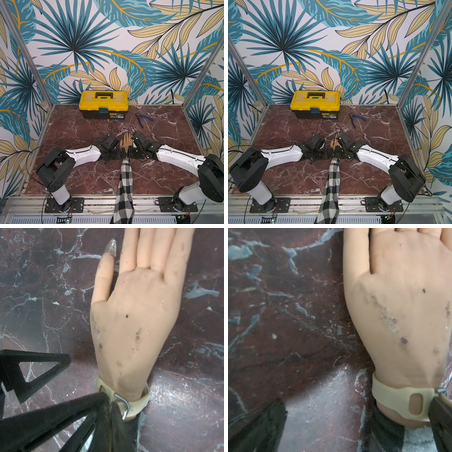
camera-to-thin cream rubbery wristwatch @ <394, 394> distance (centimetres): 10.3
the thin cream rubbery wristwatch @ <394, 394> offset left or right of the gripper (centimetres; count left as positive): -2.7
